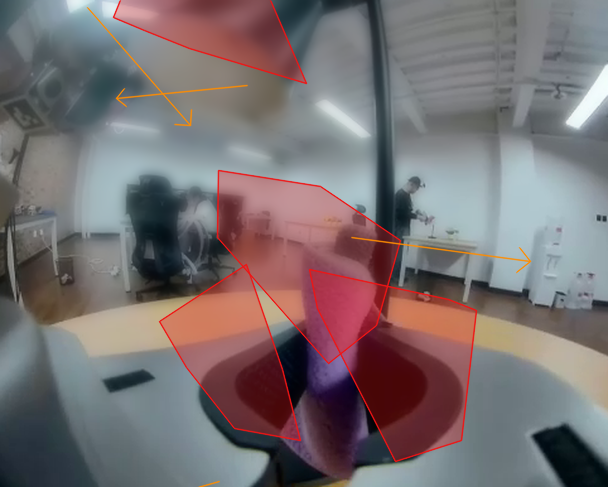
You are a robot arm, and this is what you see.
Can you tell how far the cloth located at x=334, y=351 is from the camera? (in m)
approx. 0.09 meters
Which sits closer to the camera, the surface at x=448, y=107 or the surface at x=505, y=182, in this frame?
the surface at x=505, y=182
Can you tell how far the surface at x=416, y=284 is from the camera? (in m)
approx. 2.52 meters
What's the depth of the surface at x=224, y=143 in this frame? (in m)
approx. 4.86 meters
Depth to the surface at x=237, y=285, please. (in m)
approx. 2.32 meters
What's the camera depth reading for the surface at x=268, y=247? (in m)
approx. 4.67 meters
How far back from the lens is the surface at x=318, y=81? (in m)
approx. 2.26 meters
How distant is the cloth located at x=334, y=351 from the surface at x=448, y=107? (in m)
approx. 3.73 meters
